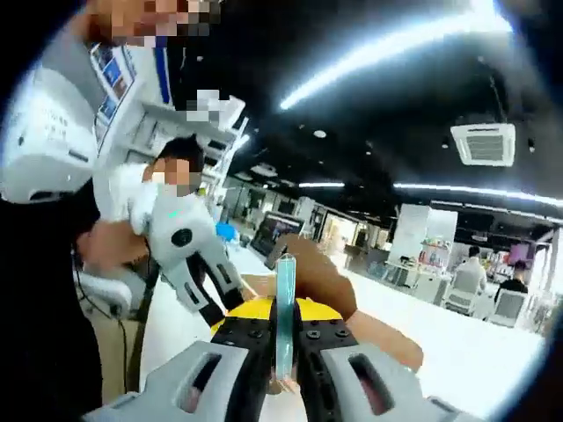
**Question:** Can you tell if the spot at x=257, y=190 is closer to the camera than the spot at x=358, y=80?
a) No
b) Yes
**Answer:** a) No

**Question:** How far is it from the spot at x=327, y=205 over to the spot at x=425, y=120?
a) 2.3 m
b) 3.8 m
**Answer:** b) 3.8 m

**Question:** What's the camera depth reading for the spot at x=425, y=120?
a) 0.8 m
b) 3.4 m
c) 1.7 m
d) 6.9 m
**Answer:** c) 1.7 m

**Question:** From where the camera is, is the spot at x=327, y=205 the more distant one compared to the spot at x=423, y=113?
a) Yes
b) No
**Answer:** a) Yes

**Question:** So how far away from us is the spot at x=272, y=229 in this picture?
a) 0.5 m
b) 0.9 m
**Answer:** b) 0.9 m

